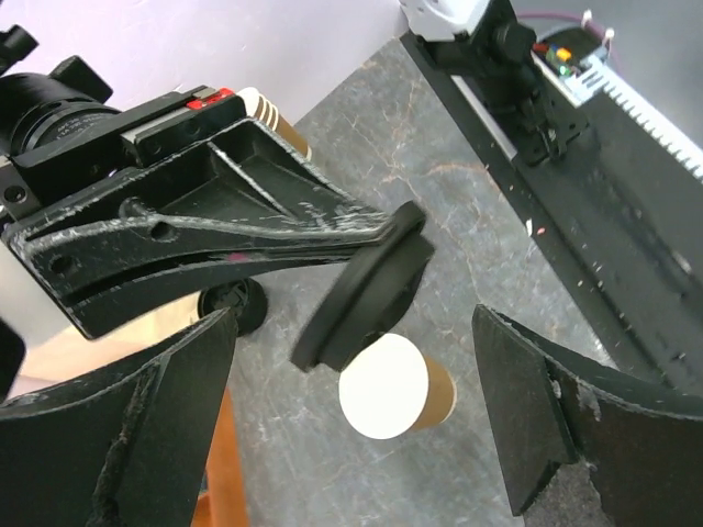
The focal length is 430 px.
> Looking at this photo, what's the depth of the cup at (397, 392)?
360 mm
> Which direction, left or right, aligns the end effector with the cup at (397, 392)?
right
